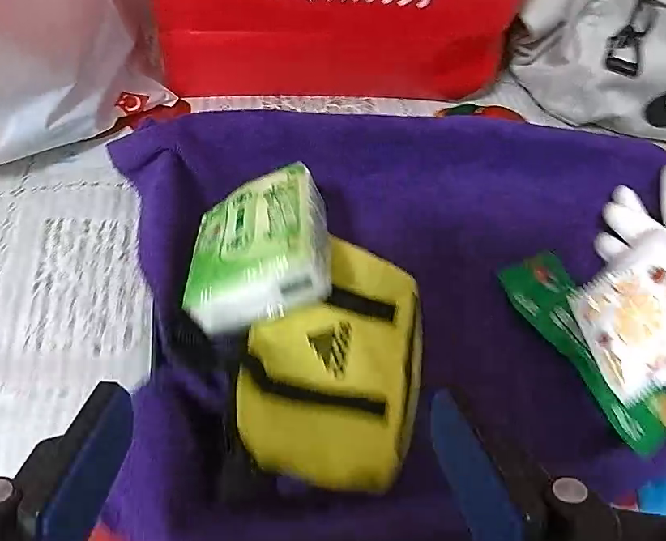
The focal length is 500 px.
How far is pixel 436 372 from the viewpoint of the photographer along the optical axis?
229 mm

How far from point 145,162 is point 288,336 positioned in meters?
0.114

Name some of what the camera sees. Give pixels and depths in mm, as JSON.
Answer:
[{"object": "green soft tissue pack", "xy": [258, 246], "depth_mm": 186}, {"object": "yellow pouch", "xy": [331, 388], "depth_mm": 193}, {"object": "purple towel", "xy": [461, 185], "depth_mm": 291}]

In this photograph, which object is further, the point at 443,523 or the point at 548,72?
the point at 548,72

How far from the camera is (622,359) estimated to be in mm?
219

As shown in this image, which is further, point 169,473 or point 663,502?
point 663,502

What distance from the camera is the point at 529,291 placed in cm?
25.3

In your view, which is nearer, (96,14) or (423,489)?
(423,489)

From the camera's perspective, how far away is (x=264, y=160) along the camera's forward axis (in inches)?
10.25

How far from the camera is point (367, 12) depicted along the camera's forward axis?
0.876 feet

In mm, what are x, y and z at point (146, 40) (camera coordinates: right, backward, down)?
(-119, -284, -150)

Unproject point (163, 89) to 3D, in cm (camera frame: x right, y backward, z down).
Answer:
(-11.1, -30.1, -12.0)

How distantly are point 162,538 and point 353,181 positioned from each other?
0.672ft

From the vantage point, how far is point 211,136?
24.3 cm

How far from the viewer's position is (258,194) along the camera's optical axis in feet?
0.699

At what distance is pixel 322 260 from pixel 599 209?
0.218 meters

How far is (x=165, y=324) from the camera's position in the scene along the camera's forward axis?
189 millimetres

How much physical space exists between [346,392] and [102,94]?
0.216 m
